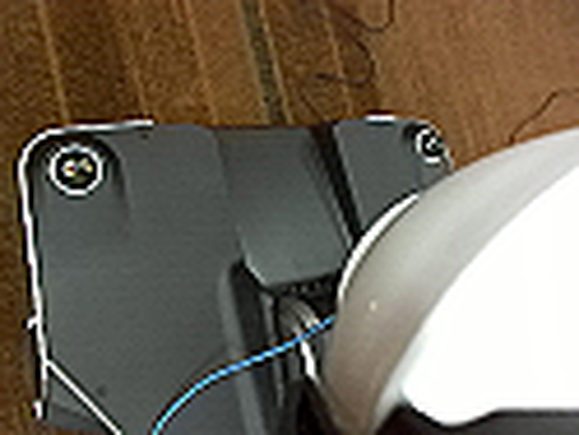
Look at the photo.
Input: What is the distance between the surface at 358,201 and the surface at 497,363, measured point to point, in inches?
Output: 20.2
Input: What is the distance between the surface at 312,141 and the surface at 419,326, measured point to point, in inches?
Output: 22.0
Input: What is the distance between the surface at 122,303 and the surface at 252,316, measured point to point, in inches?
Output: 5.6
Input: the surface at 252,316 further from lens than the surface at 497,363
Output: Yes.
